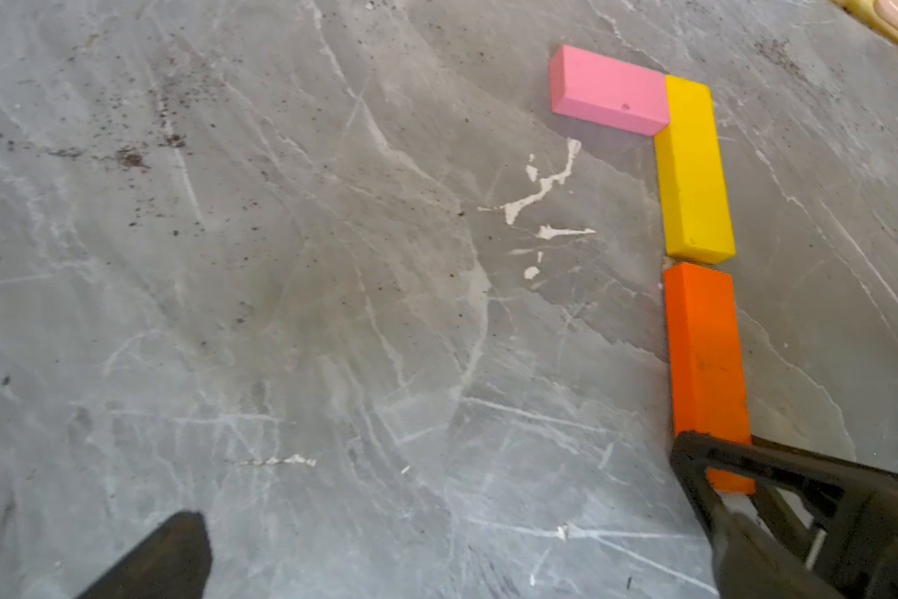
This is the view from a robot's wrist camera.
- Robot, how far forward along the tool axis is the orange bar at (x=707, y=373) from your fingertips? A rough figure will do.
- About 11 cm
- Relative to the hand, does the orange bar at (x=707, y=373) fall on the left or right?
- Right
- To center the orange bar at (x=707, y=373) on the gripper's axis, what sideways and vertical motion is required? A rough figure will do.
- 11 cm right; 6 cm down
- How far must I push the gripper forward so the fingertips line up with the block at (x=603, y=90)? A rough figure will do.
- About 20 cm
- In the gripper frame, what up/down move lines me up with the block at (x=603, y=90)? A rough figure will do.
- 4 cm up
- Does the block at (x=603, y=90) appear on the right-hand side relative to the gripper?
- Yes
